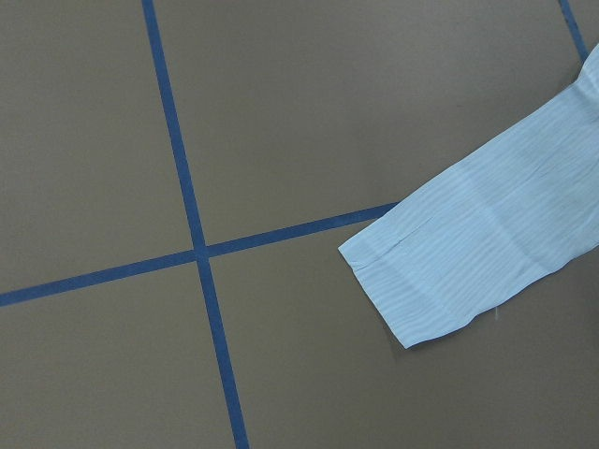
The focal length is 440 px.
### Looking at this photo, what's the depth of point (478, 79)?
About 409 mm.

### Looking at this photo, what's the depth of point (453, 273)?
About 370 mm.

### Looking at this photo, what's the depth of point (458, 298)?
About 365 mm.

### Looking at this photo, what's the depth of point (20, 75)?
About 371 mm.

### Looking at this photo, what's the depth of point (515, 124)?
About 401 mm.

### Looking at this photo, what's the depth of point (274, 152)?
About 379 mm.

